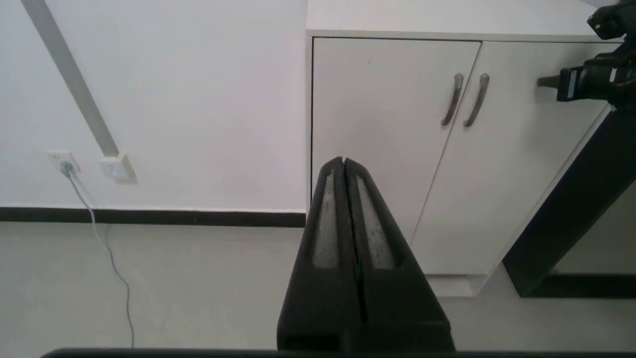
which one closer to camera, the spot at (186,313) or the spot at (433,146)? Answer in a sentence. It looks like the spot at (433,146) is nearer.
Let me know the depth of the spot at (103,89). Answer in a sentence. That's 86.8 cm.
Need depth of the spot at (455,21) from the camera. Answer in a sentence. The spot at (455,21) sits about 51.2 cm away.
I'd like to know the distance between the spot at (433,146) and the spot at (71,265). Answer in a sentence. It's about 121.0 cm.
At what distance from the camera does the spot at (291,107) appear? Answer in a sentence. The depth is 90.2 cm.
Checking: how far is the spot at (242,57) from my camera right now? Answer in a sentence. The spot at (242,57) sits about 80.8 cm away.
